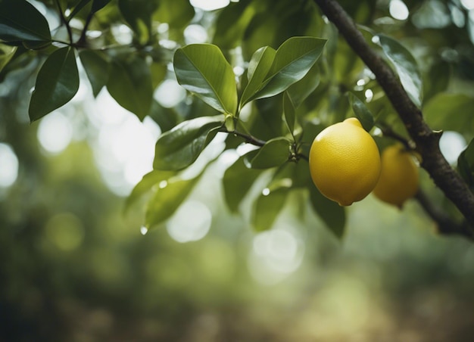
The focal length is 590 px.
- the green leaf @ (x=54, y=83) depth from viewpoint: 59.6cm
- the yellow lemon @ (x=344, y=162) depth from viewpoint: 54.1cm
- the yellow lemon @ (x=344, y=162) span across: 6.5cm
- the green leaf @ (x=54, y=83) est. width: 4.2cm
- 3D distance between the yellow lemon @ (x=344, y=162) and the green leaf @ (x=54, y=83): 29.9cm
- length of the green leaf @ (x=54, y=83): 8.4cm
